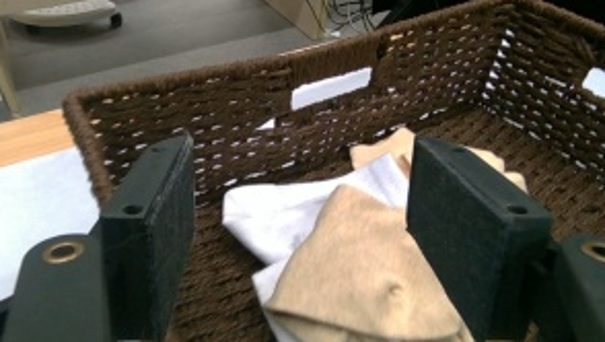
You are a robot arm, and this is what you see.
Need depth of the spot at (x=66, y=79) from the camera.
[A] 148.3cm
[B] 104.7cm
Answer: A
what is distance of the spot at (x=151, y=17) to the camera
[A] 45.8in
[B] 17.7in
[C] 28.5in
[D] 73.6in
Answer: D
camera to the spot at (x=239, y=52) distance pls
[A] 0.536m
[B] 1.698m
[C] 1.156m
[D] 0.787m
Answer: B
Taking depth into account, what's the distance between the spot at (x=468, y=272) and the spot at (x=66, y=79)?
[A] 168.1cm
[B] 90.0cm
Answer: A
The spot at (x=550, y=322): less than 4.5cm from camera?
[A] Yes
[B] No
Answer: B
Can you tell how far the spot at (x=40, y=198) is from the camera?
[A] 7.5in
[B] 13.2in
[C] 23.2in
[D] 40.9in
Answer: B
